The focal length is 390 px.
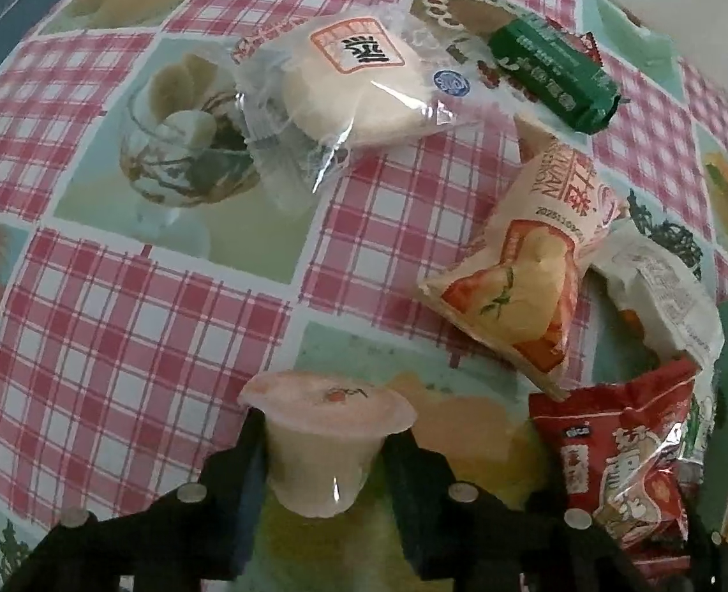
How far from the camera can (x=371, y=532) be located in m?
0.122

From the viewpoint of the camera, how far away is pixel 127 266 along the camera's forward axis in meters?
0.131

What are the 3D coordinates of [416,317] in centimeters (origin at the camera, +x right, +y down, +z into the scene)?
(2.0, 0.8, 14.4)

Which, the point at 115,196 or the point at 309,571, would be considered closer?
the point at 309,571

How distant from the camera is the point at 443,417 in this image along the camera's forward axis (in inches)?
5.35

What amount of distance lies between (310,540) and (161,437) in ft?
0.212

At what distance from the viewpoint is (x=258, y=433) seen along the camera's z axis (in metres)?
0.098

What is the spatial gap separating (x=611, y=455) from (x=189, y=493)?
0.126 meters

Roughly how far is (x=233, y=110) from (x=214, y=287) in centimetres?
8.4

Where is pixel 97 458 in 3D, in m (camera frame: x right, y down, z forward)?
(-0.098, 0.060, 0.111)

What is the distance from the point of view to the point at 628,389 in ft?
0.375

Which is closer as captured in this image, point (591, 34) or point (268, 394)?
point (268, 394)

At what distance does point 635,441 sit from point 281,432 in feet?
0.381

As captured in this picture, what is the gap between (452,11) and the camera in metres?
0.195

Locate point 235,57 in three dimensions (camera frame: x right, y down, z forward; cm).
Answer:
(-4.4, -8.8, 11.8)

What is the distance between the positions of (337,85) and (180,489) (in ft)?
0.415

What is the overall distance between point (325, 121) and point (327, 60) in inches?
0.90

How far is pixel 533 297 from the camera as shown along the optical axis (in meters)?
0.116

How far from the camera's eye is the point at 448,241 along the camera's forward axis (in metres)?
0.154

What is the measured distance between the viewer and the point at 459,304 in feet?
0.405

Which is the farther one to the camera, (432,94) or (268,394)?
(432,94)
